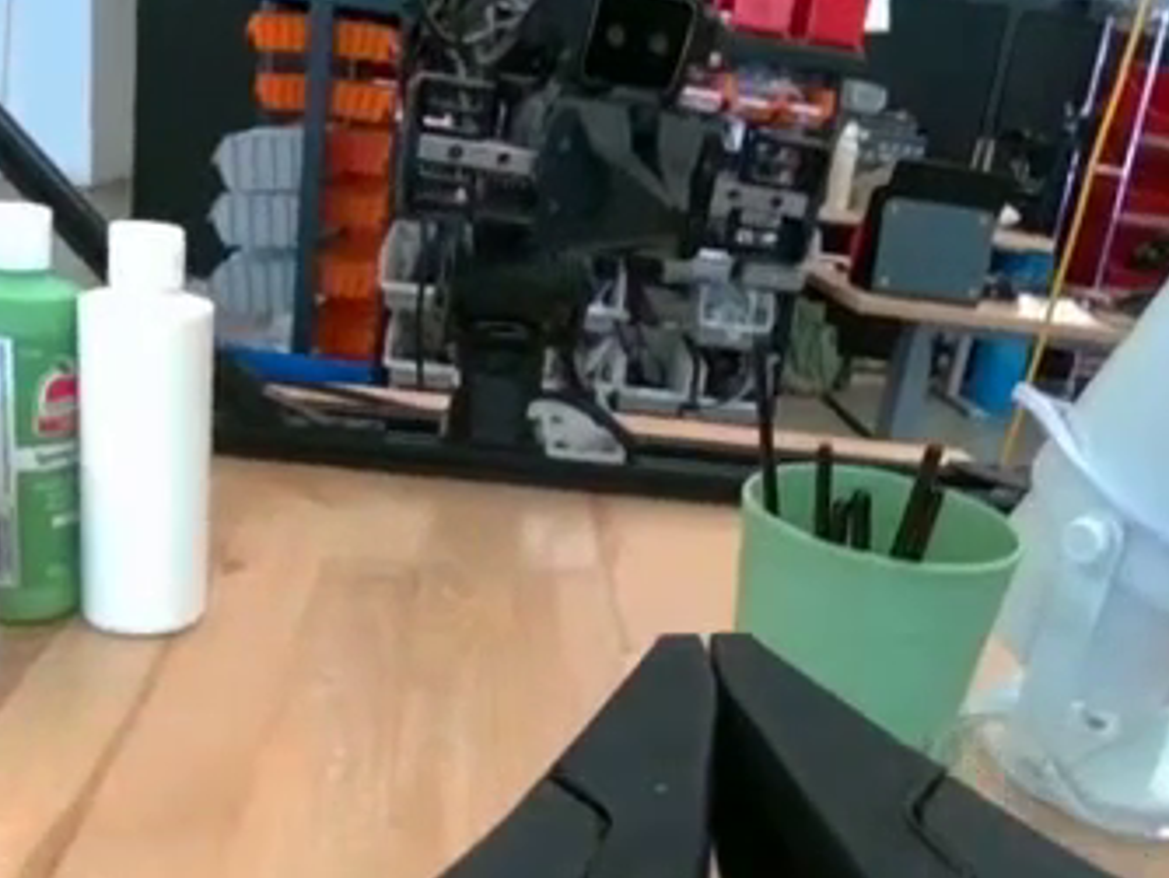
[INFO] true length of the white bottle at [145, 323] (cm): 16.3
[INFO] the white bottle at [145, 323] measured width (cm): 4.6
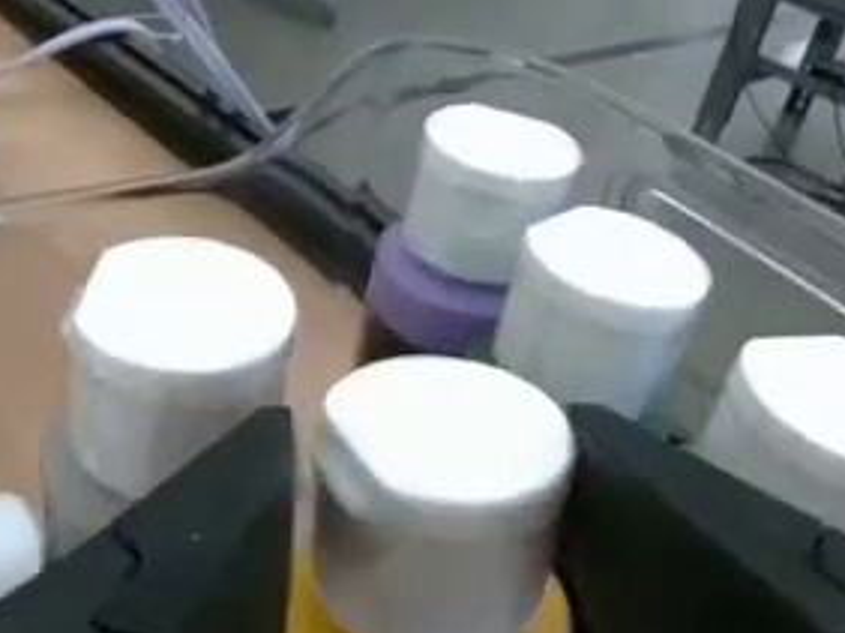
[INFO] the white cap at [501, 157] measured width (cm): 2.3
